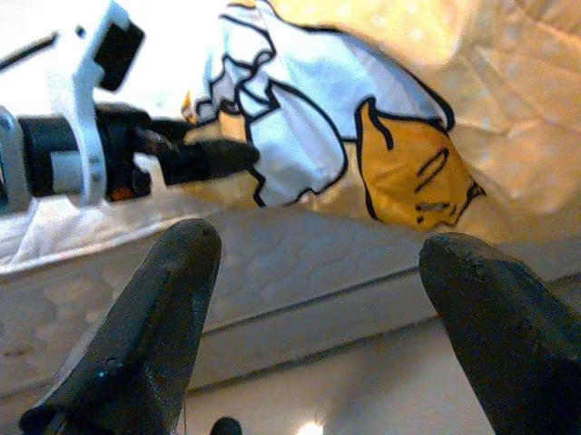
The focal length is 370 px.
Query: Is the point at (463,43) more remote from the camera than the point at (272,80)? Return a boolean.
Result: false
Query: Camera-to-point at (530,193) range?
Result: 0.308 m
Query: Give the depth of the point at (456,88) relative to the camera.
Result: 0.275 m
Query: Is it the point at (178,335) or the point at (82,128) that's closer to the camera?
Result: the point at (178,335)
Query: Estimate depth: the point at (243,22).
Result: 0.319 m
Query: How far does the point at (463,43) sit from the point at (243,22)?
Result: 0.179 m
